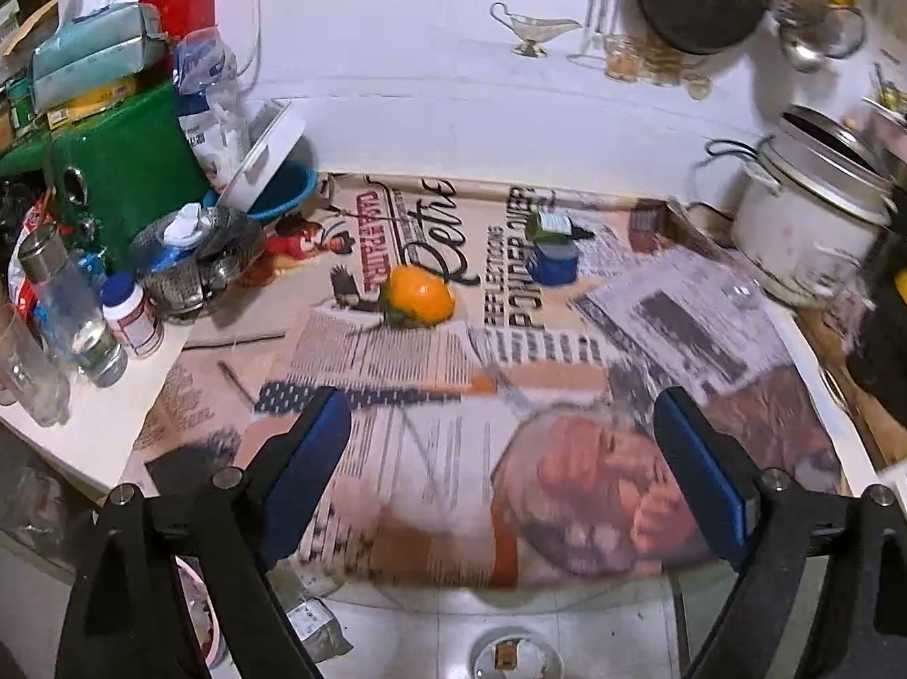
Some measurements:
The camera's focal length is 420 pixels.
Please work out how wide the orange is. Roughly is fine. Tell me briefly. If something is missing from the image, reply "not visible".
8 cm

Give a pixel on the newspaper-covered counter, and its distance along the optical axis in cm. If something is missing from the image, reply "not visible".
[433, 386], 39 cm

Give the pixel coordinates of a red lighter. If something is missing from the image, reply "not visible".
not visible

